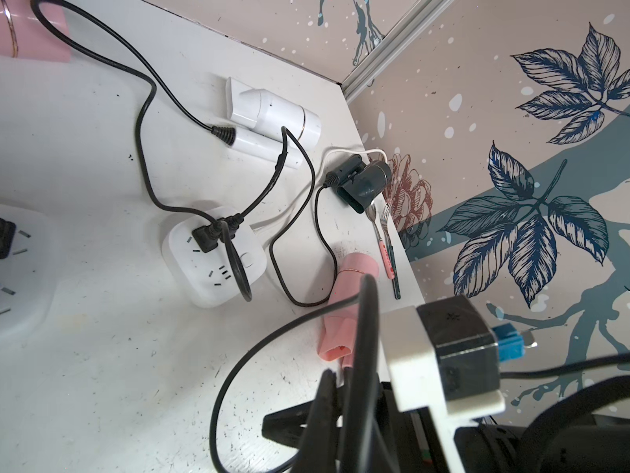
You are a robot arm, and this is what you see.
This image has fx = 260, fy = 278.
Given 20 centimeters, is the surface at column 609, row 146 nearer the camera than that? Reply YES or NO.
NO.

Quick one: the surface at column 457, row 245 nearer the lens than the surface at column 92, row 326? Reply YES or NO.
NO.

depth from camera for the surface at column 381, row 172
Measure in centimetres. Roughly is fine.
Around 58 centimeters.

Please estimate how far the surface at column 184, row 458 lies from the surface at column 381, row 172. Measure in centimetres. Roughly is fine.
Around 53 centimeters.

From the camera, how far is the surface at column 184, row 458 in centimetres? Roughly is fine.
Around 26 centimeters.

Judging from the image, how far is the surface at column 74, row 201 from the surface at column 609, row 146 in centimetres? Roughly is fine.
Around 75 centimeters.

